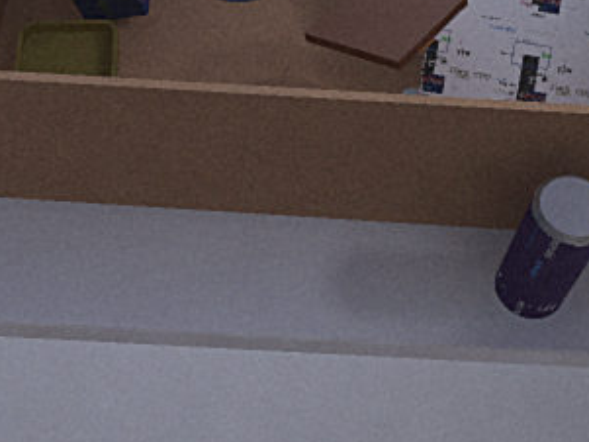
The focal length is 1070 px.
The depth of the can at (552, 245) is 0.73 m.
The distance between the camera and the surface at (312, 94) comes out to 0.72 m.
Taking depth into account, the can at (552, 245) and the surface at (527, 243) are 0.03 m apart.
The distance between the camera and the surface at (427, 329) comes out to 0.83 m.
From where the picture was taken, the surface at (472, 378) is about 1.72 m away.
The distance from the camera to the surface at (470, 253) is 0.86 m.
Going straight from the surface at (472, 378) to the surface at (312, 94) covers 1.08 m.
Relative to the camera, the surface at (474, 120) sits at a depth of 0.73 m.
